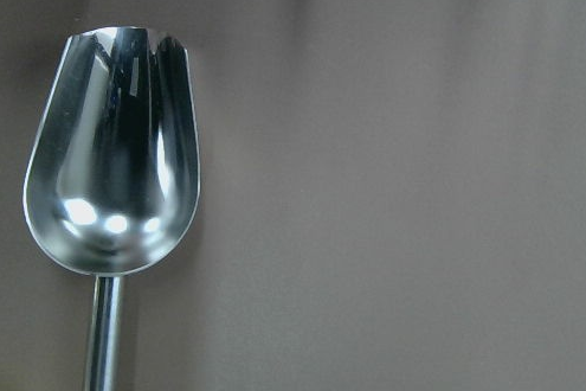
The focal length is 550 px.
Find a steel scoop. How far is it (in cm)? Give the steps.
Pixel: (110, 191)
Opposite edges: (24, 203), (176, 245)
Size in the image = √((176 - 24)² + (245 - 203)²) = 158 px
True size ≈ 8.7 cm
Depth = focal length × true size / size in the image = 550 × 8.7 / 158 = 30.3 cm
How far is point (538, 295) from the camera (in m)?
0.376
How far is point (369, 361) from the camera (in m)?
0.371
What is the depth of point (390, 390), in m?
0.374
